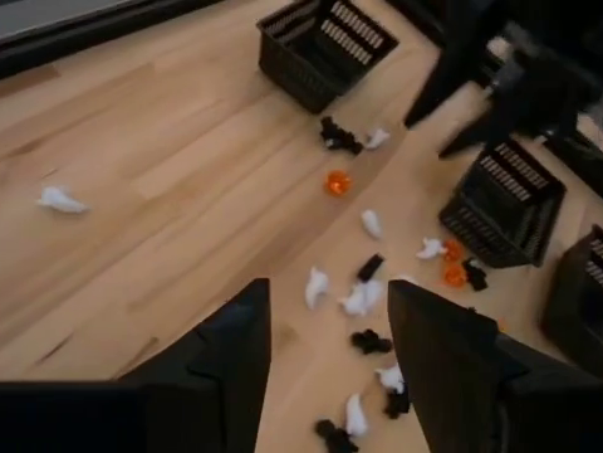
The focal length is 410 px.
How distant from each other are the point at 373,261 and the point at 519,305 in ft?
0.61

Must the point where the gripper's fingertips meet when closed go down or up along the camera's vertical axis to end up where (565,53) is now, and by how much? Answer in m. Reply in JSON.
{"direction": "up", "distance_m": 0.115}

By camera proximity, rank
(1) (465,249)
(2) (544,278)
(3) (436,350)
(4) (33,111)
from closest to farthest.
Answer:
1. (3) (436,350)
2. (4) (33,111)
3. (1) (465,249)
4. (2) (544,278)

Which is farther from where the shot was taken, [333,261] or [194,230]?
[333,261]

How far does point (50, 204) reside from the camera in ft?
0.96

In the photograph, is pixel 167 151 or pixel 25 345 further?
pixel 167 151

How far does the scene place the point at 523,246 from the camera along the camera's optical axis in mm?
452

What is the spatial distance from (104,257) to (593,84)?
1.062 feet

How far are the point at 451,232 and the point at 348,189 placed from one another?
12.8 centimetres

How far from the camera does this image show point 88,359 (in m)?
0.26

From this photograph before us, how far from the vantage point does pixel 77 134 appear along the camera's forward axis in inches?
13.12

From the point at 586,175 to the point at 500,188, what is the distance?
20.6 centimetres

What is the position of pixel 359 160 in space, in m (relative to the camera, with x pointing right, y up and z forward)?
(0.064, 0.072, 0.447)

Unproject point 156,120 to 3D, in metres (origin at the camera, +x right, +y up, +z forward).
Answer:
(-0.132, 0.097, 0.369)

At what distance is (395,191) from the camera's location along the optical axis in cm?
44.6

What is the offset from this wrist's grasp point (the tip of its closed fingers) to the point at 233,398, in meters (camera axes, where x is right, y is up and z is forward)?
(-0.021, -0.008, -0.044)

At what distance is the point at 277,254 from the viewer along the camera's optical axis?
0.35 metres

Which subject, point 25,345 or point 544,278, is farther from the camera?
point 544,278

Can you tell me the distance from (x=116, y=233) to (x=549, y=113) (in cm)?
30.5

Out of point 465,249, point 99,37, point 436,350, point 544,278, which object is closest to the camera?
point 436,350

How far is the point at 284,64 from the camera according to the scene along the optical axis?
420mm

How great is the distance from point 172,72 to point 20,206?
0.19m

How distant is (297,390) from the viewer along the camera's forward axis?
0.31m

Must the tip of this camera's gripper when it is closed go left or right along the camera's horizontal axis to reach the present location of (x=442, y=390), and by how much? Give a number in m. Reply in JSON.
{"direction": "right", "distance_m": 0.017}

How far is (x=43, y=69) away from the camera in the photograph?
348 mm

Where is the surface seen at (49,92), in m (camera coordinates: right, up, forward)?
(-0.213, 0.113, 0.341)

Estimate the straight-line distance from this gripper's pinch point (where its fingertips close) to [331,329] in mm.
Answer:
241
